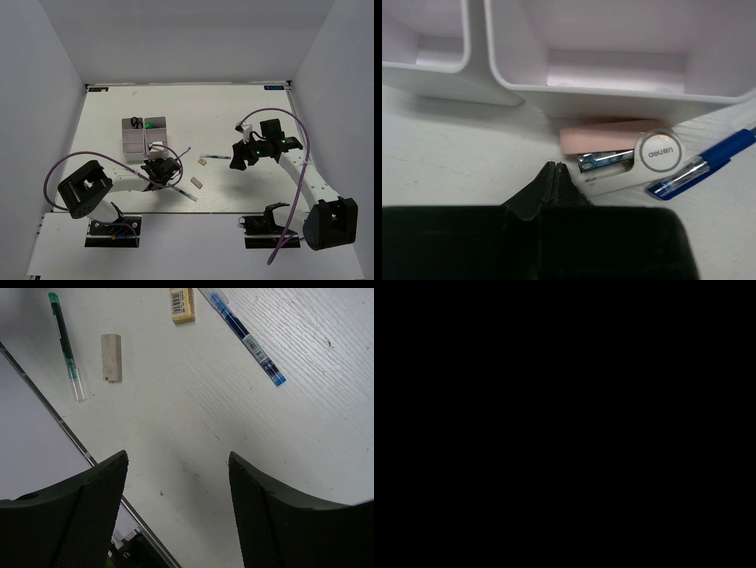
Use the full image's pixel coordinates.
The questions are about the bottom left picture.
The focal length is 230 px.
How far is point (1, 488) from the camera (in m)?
0.40
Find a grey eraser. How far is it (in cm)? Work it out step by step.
Position in the image: (112, 358)
Opposite edges: (111, 334), (112, 382)
Span in pixels = √((112 − 111)² + (382 − 334)²) = 48 px
Physical span ≈ 5.5 cm
Distance = focal length × physical span / span in pixels = 230 × 5.5 / 48 = 26.4 cm
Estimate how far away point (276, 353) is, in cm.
22.1
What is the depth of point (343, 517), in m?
0.04
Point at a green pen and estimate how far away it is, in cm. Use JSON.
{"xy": [65, 343], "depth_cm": 29.7}
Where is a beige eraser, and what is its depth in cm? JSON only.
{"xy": [182, 304], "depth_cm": 23.1}
